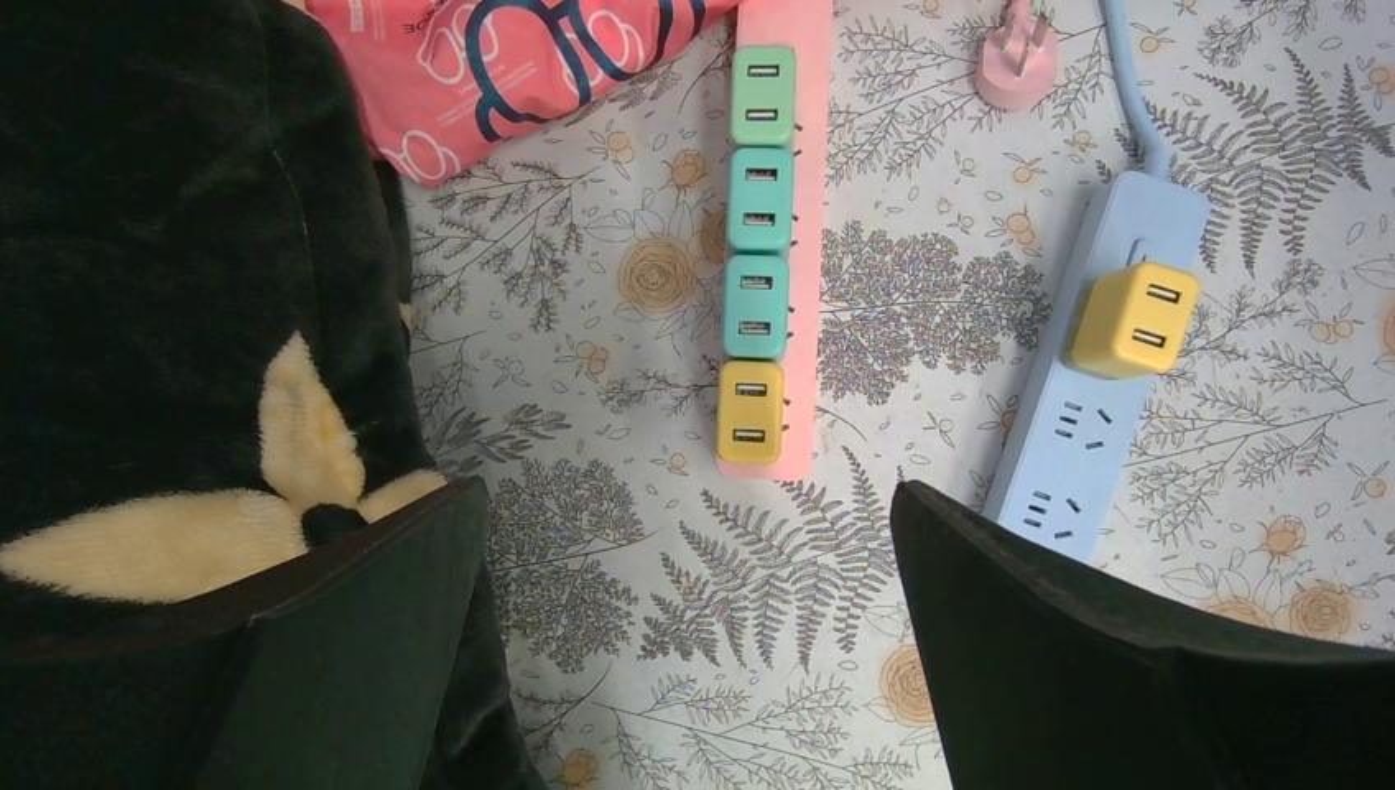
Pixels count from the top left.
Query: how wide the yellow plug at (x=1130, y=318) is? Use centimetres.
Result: 3.8 centimetres
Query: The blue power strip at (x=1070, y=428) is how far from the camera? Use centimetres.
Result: 31.2 centimetres
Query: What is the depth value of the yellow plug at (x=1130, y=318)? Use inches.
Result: 10.5 inches
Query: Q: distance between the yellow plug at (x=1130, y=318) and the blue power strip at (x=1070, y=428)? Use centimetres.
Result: 6.2 centimetres
